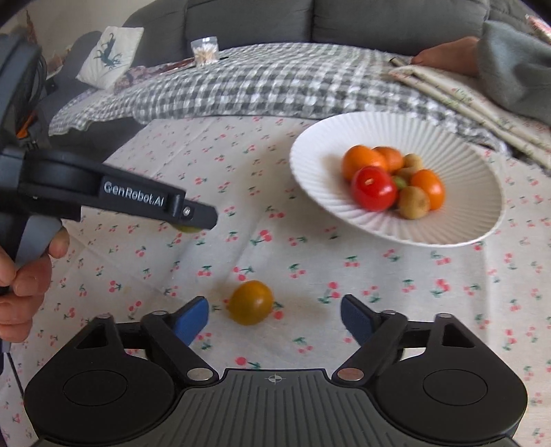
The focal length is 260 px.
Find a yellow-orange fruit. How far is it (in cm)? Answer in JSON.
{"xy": [250, 303], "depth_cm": 16.6}
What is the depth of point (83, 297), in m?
0.21
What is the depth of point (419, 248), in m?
0.20
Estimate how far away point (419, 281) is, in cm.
17.6
